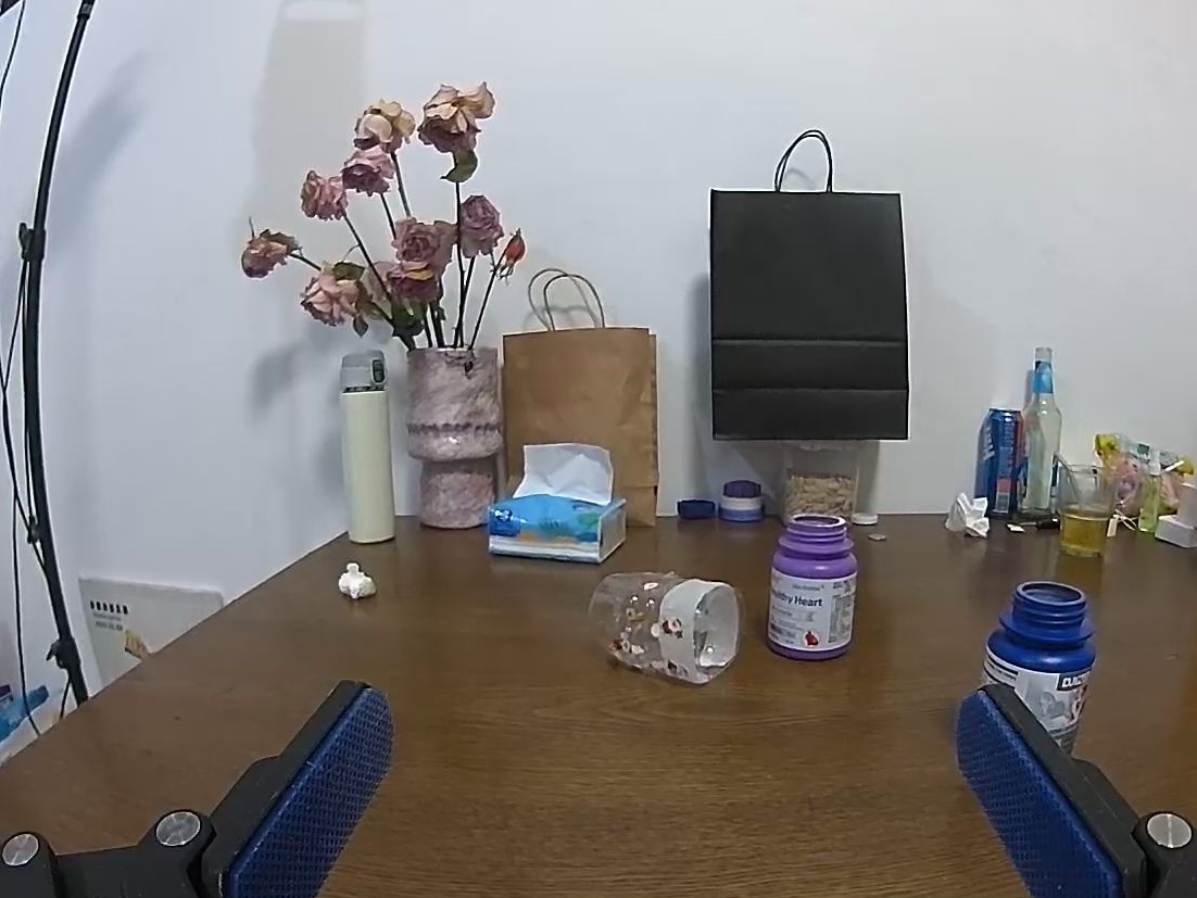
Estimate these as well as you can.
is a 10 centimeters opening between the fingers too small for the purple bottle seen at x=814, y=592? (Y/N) N
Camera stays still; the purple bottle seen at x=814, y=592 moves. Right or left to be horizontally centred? Left
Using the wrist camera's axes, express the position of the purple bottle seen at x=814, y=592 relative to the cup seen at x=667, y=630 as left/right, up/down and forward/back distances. 10.3 centimeters to the right, 1.8 centimeters up, 3.7 centimeters forward
